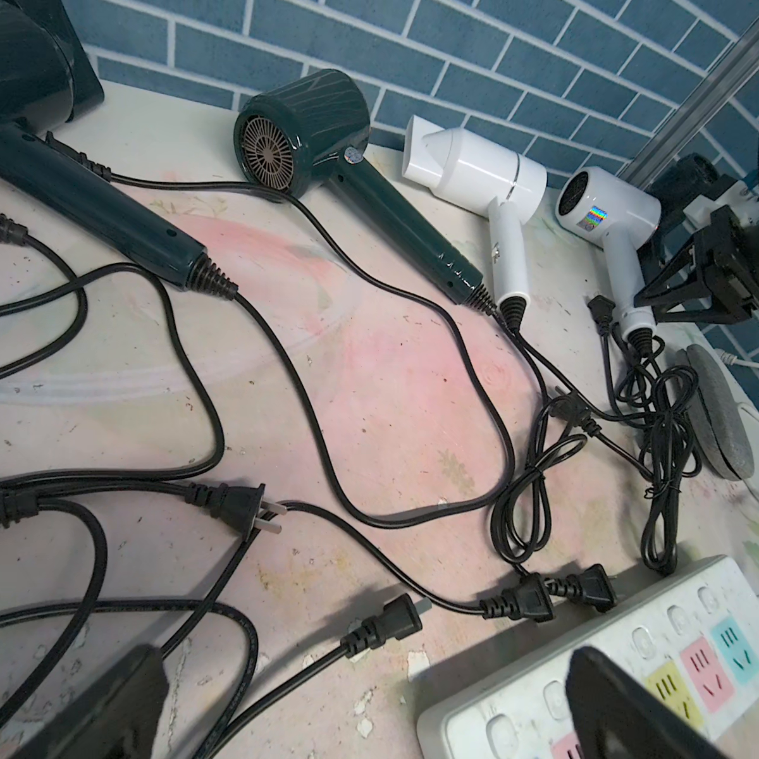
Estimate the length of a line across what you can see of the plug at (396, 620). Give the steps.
Real size ≈ 5.1 cm
Opposite edges: (347, 649), (429, 602)
Size in pixels = √((429 − 347)² + (649 − 602)²) = 95 px
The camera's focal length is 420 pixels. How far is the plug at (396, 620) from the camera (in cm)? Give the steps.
Depth = focal length × real size / size in pixels = 420 × 5.1 / 95 = 22.5 cm
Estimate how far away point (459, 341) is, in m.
0.369
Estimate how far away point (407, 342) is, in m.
0.349
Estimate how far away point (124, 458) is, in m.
0.226
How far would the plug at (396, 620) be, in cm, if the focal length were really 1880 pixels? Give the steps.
Depth = focal length × real size / size in pixels = 1880 × 5.1 / 95 = 100.9 cm
